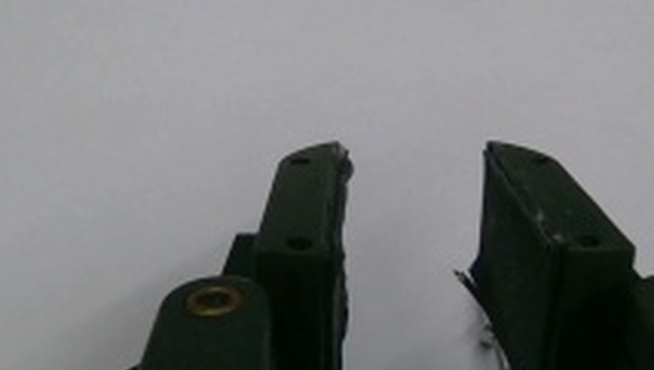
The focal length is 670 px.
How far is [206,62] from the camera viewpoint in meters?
0.177

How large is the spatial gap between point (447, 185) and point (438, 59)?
0.041 meters

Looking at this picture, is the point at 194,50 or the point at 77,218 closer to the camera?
the point at 77,218

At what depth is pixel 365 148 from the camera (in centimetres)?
16.8

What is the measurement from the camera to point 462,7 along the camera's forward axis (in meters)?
0.197

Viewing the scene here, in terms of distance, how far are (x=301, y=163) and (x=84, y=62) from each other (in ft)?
0.307

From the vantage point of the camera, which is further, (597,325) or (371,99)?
(371,99)

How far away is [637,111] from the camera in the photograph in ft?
0.600

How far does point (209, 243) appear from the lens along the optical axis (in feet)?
0.493

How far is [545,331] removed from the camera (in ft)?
0.253

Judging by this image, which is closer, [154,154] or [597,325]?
[597,325]

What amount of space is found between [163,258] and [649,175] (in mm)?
125

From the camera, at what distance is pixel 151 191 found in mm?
156

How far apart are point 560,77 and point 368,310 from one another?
3.61 inches

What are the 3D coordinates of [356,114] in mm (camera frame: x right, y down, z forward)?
(8, -18, 173)

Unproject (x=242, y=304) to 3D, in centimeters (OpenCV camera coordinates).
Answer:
(-0.9, 1.3, 7.4)

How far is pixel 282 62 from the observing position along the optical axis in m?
0.179

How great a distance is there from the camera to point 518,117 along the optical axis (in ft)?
0.582

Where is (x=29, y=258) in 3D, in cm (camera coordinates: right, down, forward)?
(-6.3, 1.6, 14.5)

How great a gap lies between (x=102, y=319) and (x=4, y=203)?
0.036 m

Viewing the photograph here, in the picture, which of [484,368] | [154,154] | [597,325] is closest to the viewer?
[597,325]

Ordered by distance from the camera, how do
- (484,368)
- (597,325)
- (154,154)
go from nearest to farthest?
(597,325)
(484,368)
(154,154)
